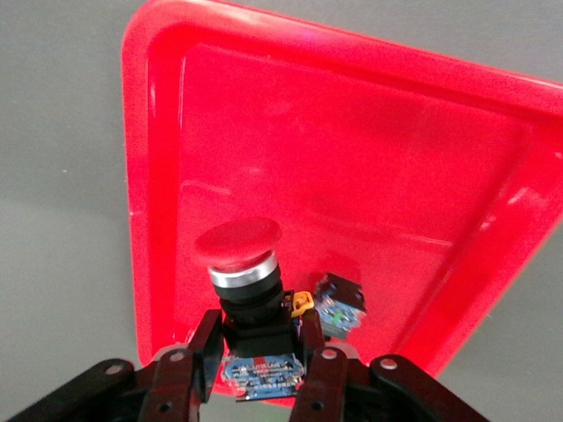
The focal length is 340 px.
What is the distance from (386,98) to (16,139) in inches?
9.92

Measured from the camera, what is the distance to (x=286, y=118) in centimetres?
21.3

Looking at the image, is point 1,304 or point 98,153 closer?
point 98,153

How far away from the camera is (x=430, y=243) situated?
254mm

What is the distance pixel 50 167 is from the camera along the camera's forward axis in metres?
0.247

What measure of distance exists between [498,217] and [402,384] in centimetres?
17.8

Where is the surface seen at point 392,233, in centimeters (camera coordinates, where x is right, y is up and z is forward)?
(8.1, -1.4, 25.3)

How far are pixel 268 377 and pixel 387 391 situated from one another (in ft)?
0.206

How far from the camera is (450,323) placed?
26.5cm

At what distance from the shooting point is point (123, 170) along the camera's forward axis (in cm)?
24.4

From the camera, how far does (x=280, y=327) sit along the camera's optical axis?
14.2 centimetres

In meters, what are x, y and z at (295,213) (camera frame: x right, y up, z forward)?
(0.008, 0.001, 0.250)

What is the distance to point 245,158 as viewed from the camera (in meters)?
0.230

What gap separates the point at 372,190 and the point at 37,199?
0.836 ft

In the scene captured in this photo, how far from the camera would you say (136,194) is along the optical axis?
22.4 cm

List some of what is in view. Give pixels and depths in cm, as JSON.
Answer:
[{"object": "red-capped button", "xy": [239, 248], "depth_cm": 13.5}, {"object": "tray", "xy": [352, 158], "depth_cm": 22.4}]

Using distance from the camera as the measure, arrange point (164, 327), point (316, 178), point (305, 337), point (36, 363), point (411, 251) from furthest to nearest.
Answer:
point (36, 363), point (164, 327), point (411, 251), point (316, 178), point (305, 337)

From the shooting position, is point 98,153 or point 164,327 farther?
point 164,327
